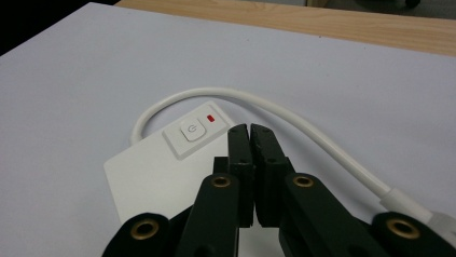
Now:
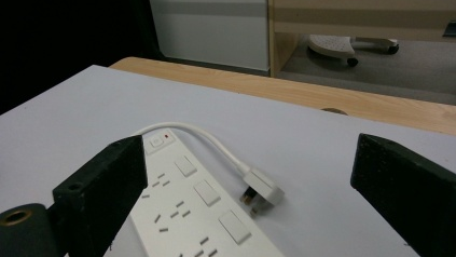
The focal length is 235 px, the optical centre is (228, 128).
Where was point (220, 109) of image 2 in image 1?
[292, 64]
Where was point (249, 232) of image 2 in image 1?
out of view
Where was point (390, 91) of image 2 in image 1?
out of view
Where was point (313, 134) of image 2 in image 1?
out of view
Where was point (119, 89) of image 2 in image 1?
[125, 34]
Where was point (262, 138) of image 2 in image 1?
[391, 122]
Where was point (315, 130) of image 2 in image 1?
out of view
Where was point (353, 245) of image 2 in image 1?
out of view
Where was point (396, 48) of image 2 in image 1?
out of view
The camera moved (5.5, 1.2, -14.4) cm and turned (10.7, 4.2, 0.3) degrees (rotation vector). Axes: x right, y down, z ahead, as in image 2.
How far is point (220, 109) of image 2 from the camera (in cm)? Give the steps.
Same point in image 1: (292, 64)
Lens distortion: small
Without the rotation = (292, 64) rotated by (-10.7, -4.2, -0.3) degrees = (272, 110)
Disparity in x = 272 - 220 = 52 px
Pixels from centre = 272 - 228 = 44 px
Depth = (focal length * move right - pixels from centre * move ahead) / disparity = (235 * 5.5 - 44 * (-14.4)) / 52 = (1292.5 - (-633.6)) / 52 = 1926.1 / 52 = 37.0 cm
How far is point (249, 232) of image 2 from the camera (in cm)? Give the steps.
Same point in image 1: out of view, so can't triangulate
Depth ≈ 19.2 cm
